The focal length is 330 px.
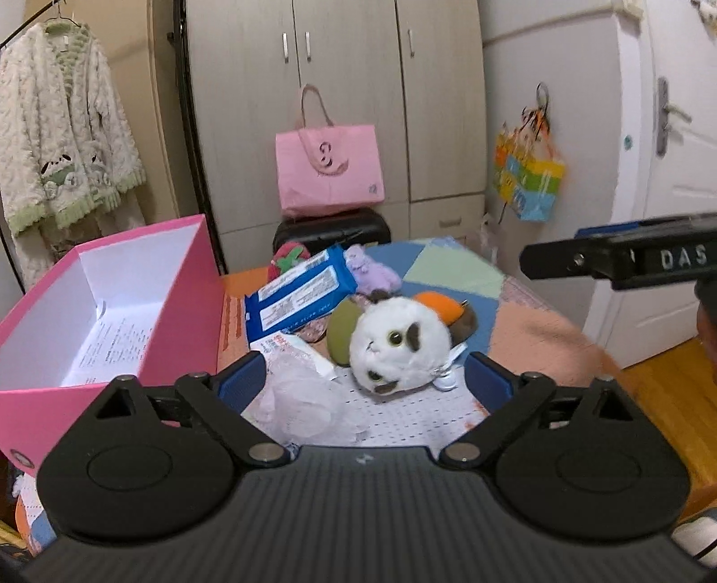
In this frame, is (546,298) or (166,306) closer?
(166,306)

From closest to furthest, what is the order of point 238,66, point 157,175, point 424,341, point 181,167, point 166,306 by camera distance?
point 166,306 → point 424,341 → point 238,66 → point 157,175 → point 181,167

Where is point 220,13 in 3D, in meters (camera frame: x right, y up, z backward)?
(-0.445, 0.830, -0.735)

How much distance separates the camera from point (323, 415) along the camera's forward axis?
19.2 centimetres

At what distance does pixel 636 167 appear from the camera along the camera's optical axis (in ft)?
1.96

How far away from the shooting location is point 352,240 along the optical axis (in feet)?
3.16

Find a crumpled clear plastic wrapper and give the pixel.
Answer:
(296, 395)

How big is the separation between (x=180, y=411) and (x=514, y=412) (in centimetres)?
8.8

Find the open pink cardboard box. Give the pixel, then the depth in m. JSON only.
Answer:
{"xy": [135, 287], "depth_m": 0.370}

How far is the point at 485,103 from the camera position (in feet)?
3.64

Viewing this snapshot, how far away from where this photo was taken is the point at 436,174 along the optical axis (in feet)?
3.89

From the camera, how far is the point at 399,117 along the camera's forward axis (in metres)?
1.05

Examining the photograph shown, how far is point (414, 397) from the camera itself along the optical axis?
0.823 feet

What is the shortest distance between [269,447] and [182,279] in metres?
0.22

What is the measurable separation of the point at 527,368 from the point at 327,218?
2.745 feet

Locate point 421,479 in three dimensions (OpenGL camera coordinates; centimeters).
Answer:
(1.1, -3.6, -5.1)

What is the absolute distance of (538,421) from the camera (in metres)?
0.07

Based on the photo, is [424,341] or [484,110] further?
[484,110]

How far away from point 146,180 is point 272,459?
1291 millimetres
